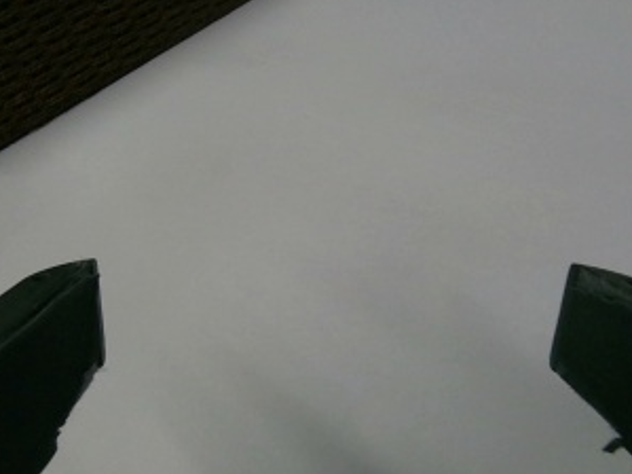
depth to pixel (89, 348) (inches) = 3
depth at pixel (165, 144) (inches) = 12
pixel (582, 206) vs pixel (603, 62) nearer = pixel (582, 206)
